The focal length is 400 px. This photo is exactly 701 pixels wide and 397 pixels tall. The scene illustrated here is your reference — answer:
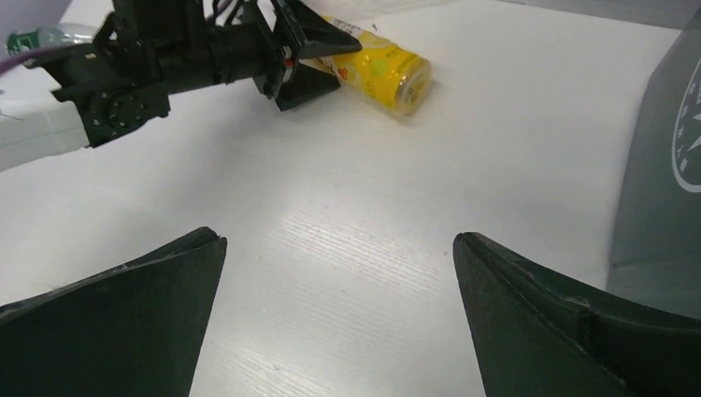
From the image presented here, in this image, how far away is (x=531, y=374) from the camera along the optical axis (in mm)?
90

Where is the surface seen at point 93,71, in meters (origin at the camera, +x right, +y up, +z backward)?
(-0.210, 0.103, -0.320)

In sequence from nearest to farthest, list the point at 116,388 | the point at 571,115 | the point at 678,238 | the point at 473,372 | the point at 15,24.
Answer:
the point at 116,388 < the point at 678,238 < the point at 473,372 < the point at 571,115 < the point at 15,24

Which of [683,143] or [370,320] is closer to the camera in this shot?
[683,143]

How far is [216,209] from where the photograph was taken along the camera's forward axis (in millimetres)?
499

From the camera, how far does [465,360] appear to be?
0.40 m

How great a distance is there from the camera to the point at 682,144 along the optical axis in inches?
10.92

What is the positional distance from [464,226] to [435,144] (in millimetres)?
99

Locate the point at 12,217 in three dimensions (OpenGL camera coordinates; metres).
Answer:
(-0.483, -0.028, -0.562)

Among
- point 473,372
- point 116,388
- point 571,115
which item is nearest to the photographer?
point 116,388

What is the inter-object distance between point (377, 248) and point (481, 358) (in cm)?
32.5

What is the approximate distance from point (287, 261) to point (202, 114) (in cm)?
23.8

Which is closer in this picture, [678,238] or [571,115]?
[678,238]

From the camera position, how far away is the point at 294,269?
0.46 metres

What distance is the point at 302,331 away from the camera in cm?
44.1

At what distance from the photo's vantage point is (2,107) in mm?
279

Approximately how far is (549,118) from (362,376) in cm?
34.2

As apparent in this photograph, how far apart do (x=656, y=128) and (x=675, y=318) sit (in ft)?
1.15

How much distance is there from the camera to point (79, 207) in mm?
543

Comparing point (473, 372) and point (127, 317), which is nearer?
point (127, 317)

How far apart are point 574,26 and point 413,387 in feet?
1.44

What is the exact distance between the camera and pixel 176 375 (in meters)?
0.11

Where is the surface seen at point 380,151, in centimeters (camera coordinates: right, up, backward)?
(3.6, 5.6, -47.5)
